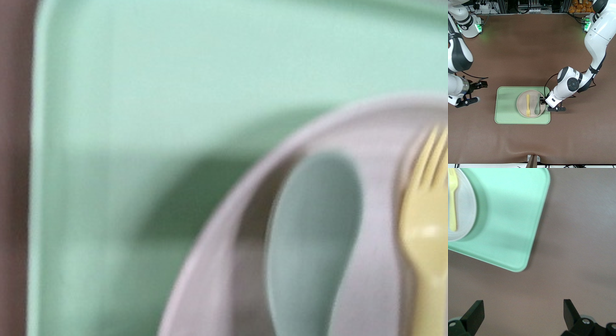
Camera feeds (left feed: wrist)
From the lens, the fork at (428, 273) is about 19 centimetres away.
From the lens, the tray at (114, 157) is about 15 centimetres away.
From the lens, the spot at (294, 227) is about 16 centimetres away.
From the lens, the spot at (246, 273) is about 16 centimetres away.
From the lens, the spot at (308, 109) is about 18 centimetres away.
From the lens, the spot at (258, 292) is about 16 centimetres away.
The vector from the fork at (428, 273) to the tray at (114, 157) has a length of 13 centimetres.
The distance separating the spot at (175, 279) and the spot at (294, 227) is roughly 4 centimetres.
